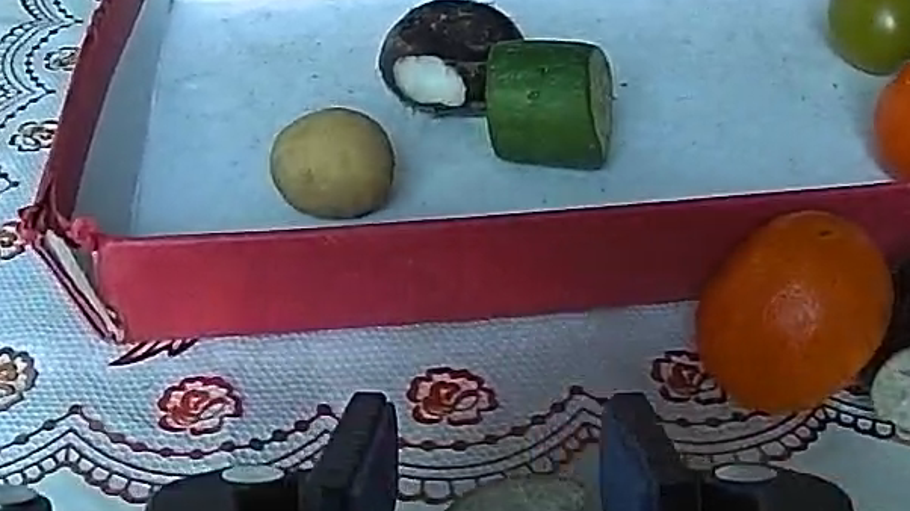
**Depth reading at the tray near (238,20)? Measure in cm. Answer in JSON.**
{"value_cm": 37.8}

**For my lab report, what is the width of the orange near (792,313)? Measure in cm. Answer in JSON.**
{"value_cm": 4.2}

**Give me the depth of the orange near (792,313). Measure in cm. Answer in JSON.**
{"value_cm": 21.3}

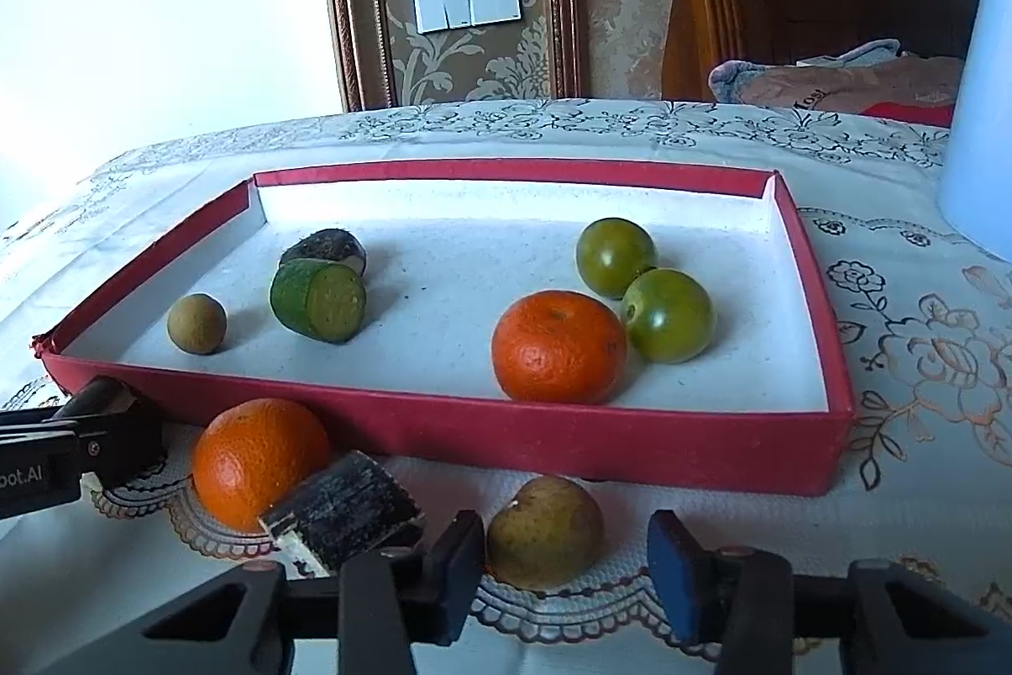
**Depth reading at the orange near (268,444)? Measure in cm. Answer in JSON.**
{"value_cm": 15.8}

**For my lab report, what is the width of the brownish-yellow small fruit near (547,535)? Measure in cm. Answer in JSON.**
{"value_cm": 2.9}

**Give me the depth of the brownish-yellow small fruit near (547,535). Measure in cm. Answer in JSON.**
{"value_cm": 13.3}

